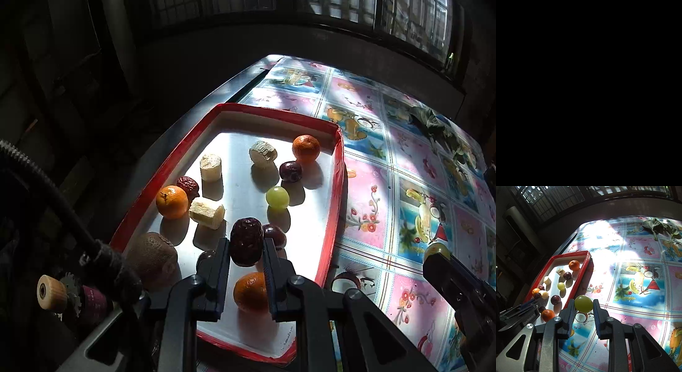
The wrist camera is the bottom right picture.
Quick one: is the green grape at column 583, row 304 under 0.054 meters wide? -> yep
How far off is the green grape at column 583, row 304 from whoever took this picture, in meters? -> 0.114 meters
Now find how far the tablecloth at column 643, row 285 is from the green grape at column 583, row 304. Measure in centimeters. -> 15.3 centimeters
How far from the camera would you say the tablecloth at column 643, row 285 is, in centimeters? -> 17.7 centimeters
